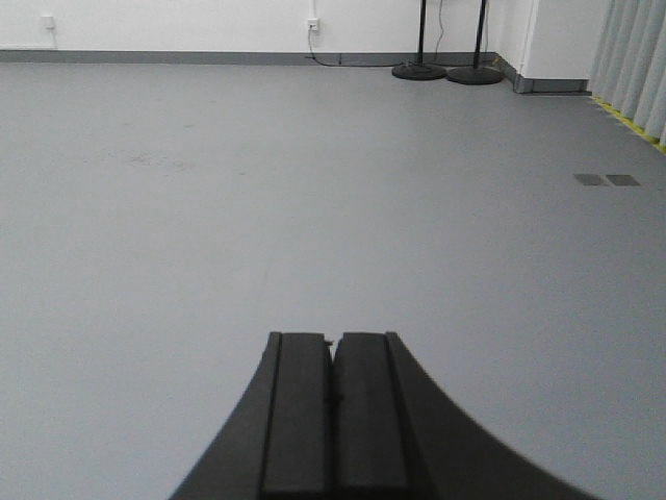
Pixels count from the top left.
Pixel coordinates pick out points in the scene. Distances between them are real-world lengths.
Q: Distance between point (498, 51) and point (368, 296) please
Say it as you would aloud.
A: two hundred ninety-seven centimetres
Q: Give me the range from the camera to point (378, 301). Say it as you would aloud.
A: one hundred fifty centimetres
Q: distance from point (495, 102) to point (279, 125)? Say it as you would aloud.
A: one hundred thirty-three centimetres
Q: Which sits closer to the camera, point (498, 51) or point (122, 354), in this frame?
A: point (122, 354)
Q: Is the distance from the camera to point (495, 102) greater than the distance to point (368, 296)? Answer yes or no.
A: yes
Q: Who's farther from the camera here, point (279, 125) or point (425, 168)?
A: point (279, 125)
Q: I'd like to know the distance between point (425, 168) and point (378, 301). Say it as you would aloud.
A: ninety-nine centimetres
